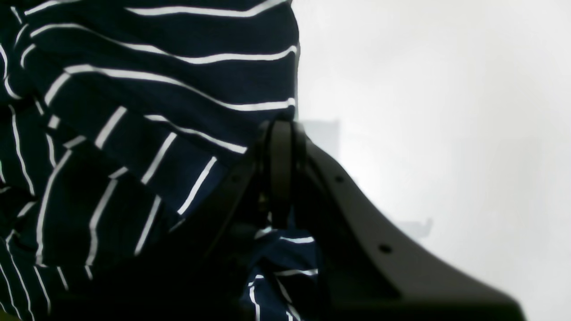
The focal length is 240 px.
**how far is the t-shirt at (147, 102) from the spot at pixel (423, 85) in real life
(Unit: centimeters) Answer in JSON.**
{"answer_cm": 16.4}

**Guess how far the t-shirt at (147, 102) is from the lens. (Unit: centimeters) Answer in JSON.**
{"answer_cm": 14.0}

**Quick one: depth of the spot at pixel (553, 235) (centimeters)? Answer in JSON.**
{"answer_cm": 17.5}

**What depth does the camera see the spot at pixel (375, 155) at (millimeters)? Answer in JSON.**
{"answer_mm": 163}

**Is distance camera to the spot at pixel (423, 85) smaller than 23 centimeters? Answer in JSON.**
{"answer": true}

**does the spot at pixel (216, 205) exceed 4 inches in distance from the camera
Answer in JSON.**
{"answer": false}

